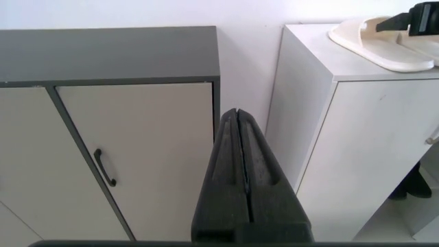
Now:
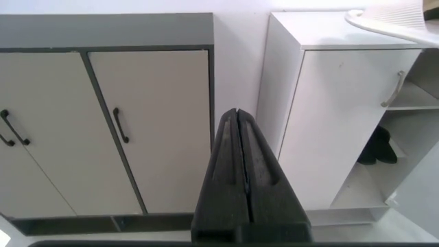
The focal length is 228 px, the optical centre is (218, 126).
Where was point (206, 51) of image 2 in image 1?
[209, 84]
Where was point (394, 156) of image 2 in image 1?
[428, 189]
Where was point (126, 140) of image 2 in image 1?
[112, 184]
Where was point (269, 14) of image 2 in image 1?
[283, 26]
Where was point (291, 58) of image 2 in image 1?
[316, 86]
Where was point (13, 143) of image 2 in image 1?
out of view
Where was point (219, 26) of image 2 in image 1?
[222, 39]
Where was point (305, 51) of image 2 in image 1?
[338, 82]
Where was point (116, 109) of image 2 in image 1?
[99, 150]
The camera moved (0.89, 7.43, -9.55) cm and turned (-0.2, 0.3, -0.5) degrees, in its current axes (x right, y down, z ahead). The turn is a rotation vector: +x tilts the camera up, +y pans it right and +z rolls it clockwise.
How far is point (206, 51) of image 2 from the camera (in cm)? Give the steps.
Same point in image 1: (209, 84)
Lens distortion: small
Without the rotation = (209, 84) rotated by (0.2, -0.3, 0.5) degrees = (208, 83)
Parallax in y = 83 - 51 = 32 px
Pixels from centre = 83 - 126 = -43 px
Depth = (focal length · move down - pixels from centre · move ahead) / parallax = (228 · 7.43 - (-43) · (-9.55)) / 32 = (1694.04 - 410.65) / 32 = 1283.39 / 32 = 40.1 cm
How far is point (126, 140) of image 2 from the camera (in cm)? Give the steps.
Same point in image 1: (112, 184)
Lens distortion: small
Without the rotation = (112, 184) rotated by (0.2, -0.3, 0.5) degrees = (110, 182)
Parallax in y = 182 - 140 = 42 px
Pixels from centre = 182 - 126 = 56 px
Depth = (focal length · move down - pixels from centre · move ahead) / parallax = (228 · 7.43 - 56 · (-9.55)) / 42 = (1694.04 - (-534.8)) / 42 = 2228.84 / 42 = 53.1 cm
